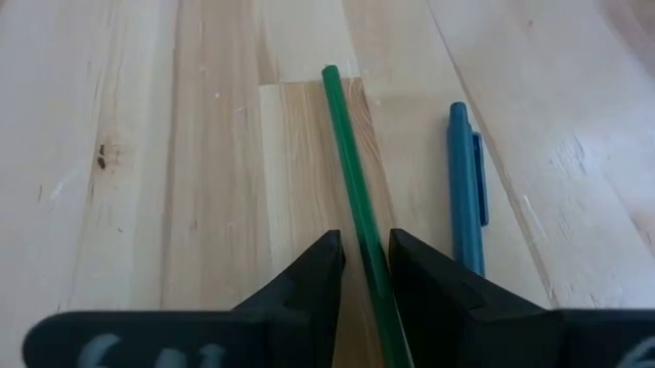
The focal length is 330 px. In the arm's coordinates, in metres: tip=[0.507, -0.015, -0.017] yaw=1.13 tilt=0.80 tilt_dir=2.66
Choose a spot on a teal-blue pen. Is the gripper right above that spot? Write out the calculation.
Teal-blue pen: pixel (469, 213)
Where the gripper would land: (361, 245)
Gap right in the picture ≈ 0.028 m
Gap up in the picture ≈ 0.003 m
Picture right, in the arm's axes = (cos(yaw), sin(yaw)) = (cos(1.13), sin(1.13)) = (0.427, 0.904)
Picture up, in the arm's axes = (-sin(yaw), cos(yaw)) = (-0.904, 0.427)
Move = gap right × picture right + gap up × picture up = 0.028 × (0.427, 0.904) + 0.003 × (-0.904, 0.427) = (0.009, 0.027) m
Goal = tip + move = (0.507, -0.015) + (0.009, 0.027) = (0.516, 0.012) m
Distance to move = √(0.009² + 0.027²) = 0.028 m
Lined up (within 0.02 m)? 0.028 ≥ 0.02, so no
